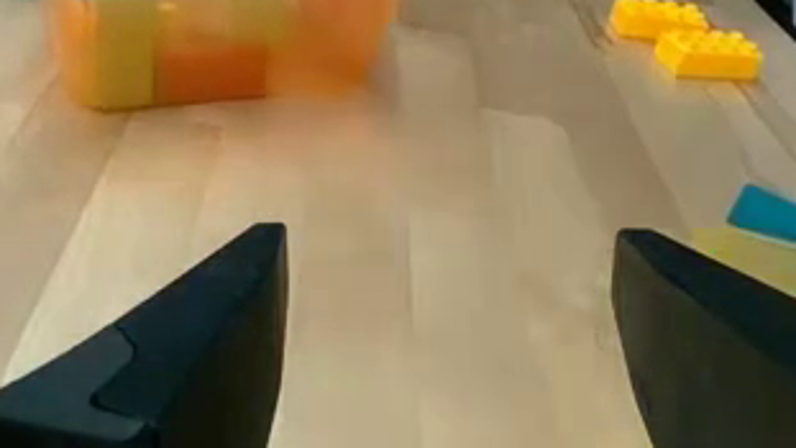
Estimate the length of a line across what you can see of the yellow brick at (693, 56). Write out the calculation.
True size ≈ 7.1 cm
Edges: (656, 56), (761, 56)
Size in pixels = 761 − 656 = 105 px
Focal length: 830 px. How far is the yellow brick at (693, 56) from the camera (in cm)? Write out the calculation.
Depth = focal length × true size ÷ size in pixels = 830 × 7.1 ÷ 105 = 56.1 cm
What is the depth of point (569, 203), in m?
0.413
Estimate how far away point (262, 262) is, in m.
0.091
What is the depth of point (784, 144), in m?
0.504
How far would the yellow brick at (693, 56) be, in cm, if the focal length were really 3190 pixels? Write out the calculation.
Depth = focal length × true size ÷ size in pixels = 3190 × 7.1 ÷ 105 = 215.7 cm
